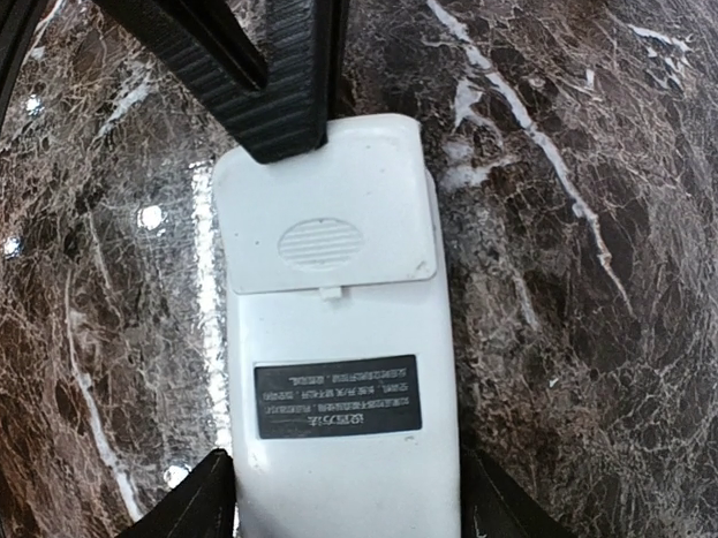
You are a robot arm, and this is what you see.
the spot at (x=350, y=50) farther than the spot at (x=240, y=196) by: 4.0 centimetres
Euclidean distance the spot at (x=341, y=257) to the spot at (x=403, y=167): 2.3 centimetres
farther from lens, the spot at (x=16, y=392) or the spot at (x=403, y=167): The spot at (x=16, y=392)
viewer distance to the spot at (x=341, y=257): 8.5 centimetres
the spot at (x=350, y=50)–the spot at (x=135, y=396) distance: 13.5 centimetres
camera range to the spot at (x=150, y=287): 10.9 centimetres
